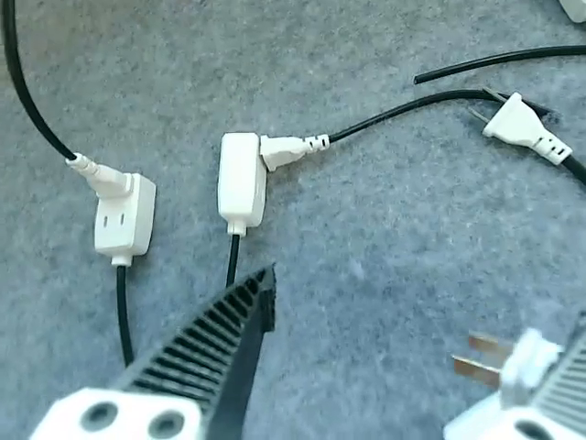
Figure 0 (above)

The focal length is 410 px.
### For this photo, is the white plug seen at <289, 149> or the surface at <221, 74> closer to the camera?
the white plug seen at <289, 149>

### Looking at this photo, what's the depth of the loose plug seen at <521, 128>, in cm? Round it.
about 19 centimeters

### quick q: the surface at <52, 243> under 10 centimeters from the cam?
no

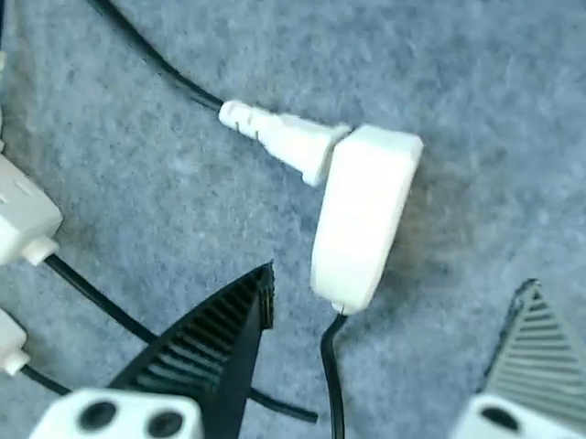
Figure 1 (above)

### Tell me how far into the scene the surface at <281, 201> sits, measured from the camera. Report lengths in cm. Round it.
about 15 centimeters

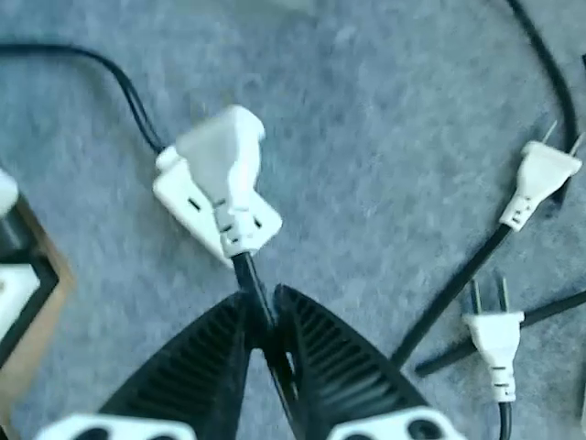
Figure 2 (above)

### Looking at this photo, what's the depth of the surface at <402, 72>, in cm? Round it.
about 19 centimeters

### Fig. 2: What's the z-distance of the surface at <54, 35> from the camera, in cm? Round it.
about 18 centimeters

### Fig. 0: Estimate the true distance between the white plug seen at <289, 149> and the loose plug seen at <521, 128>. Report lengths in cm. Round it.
about 11 centimeters

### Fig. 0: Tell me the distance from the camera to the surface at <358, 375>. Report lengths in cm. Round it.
about 20 centimeters

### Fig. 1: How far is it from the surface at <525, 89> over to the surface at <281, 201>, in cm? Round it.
about 9 centimeters

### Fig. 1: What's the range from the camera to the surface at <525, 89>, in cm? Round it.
about 12 centimeters

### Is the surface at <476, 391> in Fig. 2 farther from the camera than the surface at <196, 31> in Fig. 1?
yes

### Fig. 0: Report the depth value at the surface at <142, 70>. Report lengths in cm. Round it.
about 27 centimeters

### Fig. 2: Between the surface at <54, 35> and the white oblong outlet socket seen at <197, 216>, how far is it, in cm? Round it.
about 10 centimeters

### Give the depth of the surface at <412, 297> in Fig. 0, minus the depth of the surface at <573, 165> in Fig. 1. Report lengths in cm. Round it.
6 centimeters

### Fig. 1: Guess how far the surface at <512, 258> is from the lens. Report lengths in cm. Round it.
about 14 centimeters

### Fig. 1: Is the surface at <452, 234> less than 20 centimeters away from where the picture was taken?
yes

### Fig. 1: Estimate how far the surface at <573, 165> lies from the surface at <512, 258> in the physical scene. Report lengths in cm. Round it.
about 3 centimeters

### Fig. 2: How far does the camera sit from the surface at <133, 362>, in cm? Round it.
about 18 centimeters

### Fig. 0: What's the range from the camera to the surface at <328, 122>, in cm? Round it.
about 22 centimeters

